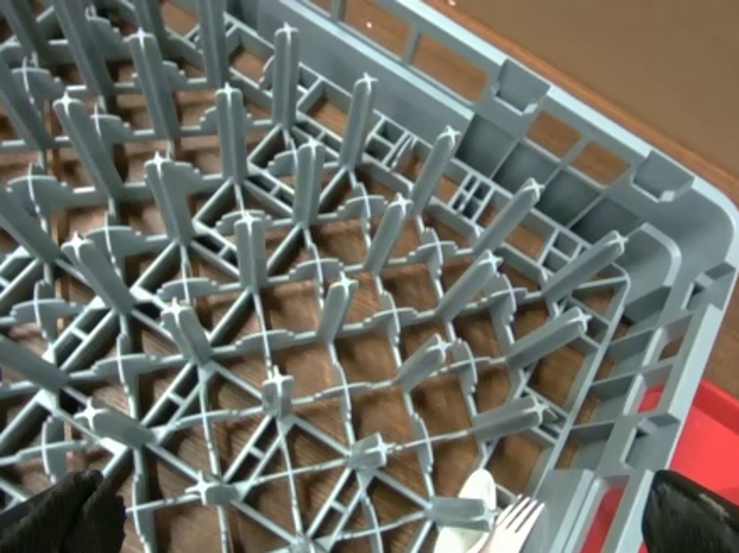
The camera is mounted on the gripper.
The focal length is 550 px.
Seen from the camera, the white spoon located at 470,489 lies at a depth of thirty centimetres.
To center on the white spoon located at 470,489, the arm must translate right.
